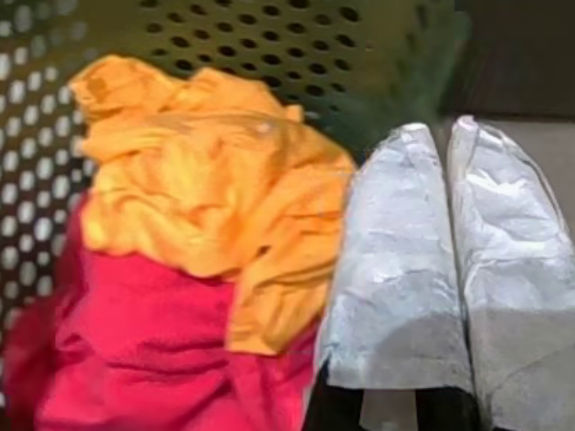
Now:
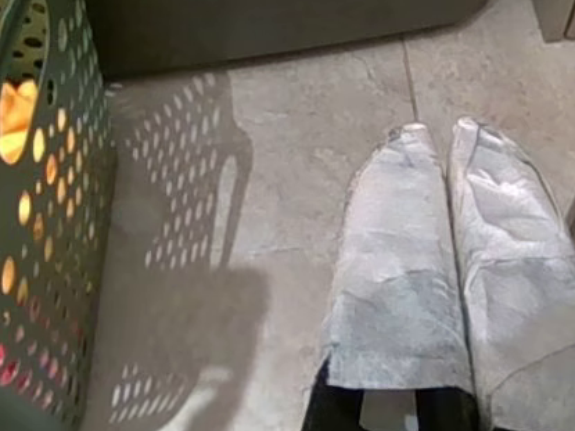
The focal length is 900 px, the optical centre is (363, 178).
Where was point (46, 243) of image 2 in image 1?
hidden
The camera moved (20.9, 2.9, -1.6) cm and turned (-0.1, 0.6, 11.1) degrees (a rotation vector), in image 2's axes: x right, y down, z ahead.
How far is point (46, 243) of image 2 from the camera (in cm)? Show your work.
Match in image 1: hidden, so can't triangulate
Depth ≈ 54.4 cm
